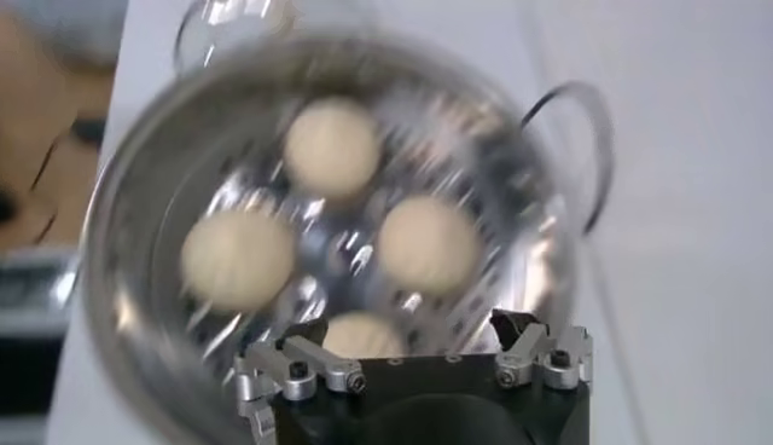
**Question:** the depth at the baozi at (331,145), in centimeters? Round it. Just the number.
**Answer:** 30

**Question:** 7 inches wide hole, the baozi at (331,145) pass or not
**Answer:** Yep

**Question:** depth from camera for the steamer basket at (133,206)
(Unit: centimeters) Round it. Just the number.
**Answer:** 27

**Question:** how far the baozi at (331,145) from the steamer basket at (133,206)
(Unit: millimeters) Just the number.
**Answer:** 141

